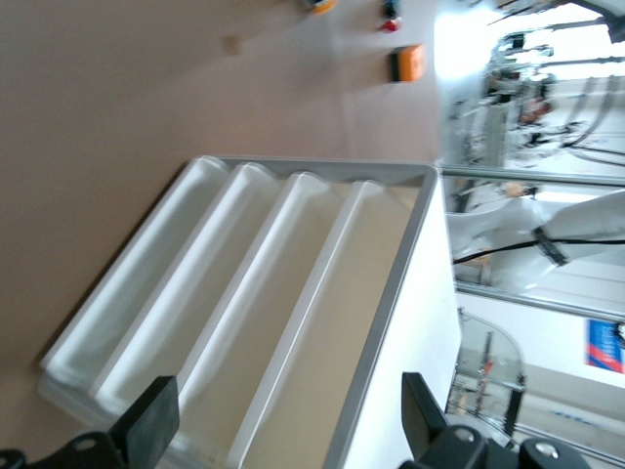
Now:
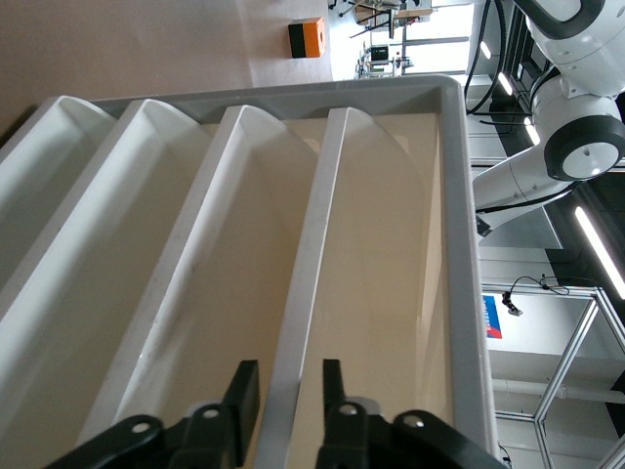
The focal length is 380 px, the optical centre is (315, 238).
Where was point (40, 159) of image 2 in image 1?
[186, 196]
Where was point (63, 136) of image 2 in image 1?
[200, 179]
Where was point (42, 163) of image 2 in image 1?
[187, 198]
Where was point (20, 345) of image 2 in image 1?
[170, 303]
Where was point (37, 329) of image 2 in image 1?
[178, 297]
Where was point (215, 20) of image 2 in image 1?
[314, 71]
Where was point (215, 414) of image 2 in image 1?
on the gripper
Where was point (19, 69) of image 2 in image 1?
[181, 140]
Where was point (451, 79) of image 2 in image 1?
[436, 168]
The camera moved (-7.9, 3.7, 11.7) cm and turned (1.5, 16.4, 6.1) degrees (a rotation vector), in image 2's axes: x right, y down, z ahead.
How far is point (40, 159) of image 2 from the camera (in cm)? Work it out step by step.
Match in image 1: (186, 196)
Lens distortion: small
Without the rotation = (186, 196) rotated by (-1.5, -16.4, -6.1) degrees = (44, 223)
Disparity in y = 223 - 159 = 64 px
Pixels from centre = 223 - 238 = -15 px
Depth = (focal length · move down - pixels from centre · move ahead) / disparity = (380 · 3.7 - (-15) · 11.7) / 64 = (1406 - (-175.5)) / 64 = 1581.5 / 64 = 24.7 cm
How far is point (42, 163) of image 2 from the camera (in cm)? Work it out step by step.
Match in image 1: (187, 198)
Lens distortion: small
Without the rotation = (187, 198) rotated by (-1.5, -16.4, -6.1) degrees = (46, 225)
Disparity in y = 225 - 163 = 62 px
Pixels from centre = 225 - 238 = -13 px
Depth = (focal length · move down - pixels from centre · move ahead) / disparity = (380 · 3.7 - (-13) · 11.7) / 62 = (1406 - (-152.1)) / 62 = 1558.1 / 62 = 25.1 cm
